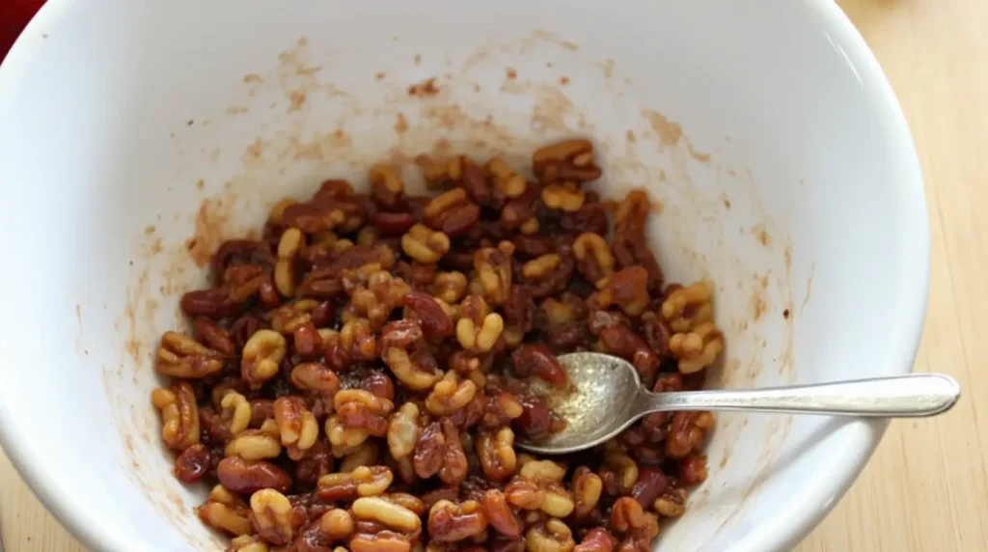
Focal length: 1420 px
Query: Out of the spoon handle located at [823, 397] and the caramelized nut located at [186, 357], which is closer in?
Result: the spoon handle
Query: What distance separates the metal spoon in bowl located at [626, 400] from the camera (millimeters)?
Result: 560 mm
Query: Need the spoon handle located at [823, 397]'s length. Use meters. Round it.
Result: 0.10 m
